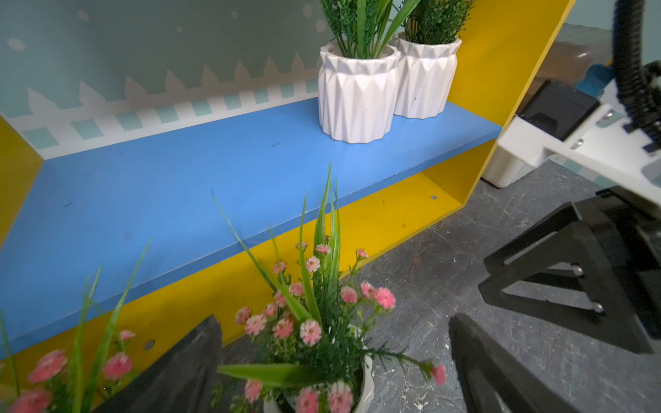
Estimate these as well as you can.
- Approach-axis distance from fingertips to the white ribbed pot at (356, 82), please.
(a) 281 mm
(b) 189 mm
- (b)
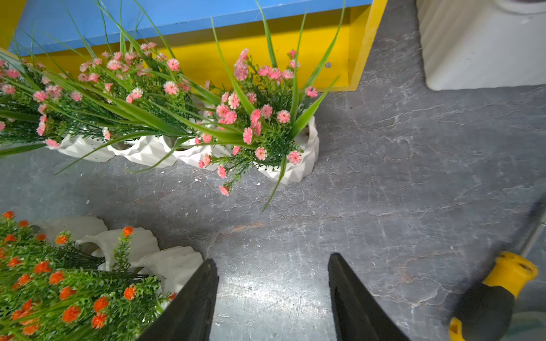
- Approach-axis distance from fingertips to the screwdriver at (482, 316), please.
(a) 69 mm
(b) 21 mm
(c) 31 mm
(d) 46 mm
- (d)
